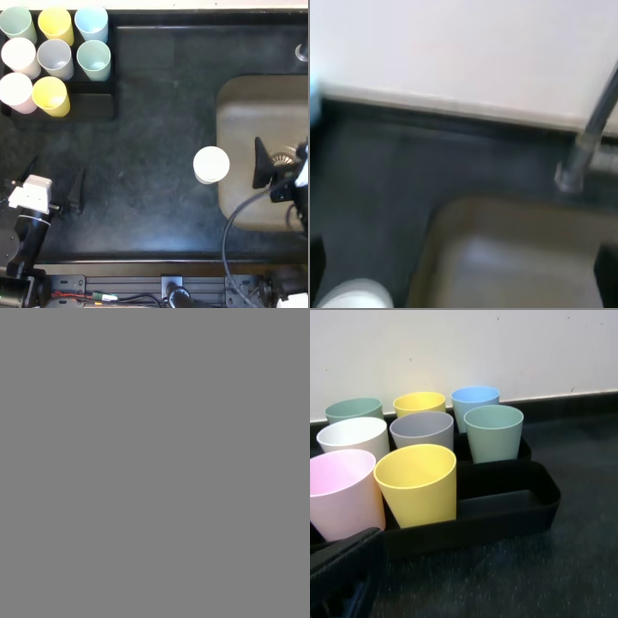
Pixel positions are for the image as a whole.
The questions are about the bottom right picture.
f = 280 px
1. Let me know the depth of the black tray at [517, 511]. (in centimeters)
The black tray at [517, 511] sits about 26.1 cm away.
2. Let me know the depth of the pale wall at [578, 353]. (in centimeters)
The pale wall at [578, 353] sits about 45.9 cm away.
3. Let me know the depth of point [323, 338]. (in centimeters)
Point [323, 338] sits about 41.5 cm away.
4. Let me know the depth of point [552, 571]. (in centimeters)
Point [552, 571] sits about 24.6 cm away.
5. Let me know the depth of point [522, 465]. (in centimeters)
Point [522, 465] sits about 32.5 cm away.
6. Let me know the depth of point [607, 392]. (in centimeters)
Point [607, 392] sits about 49.5 cm away.
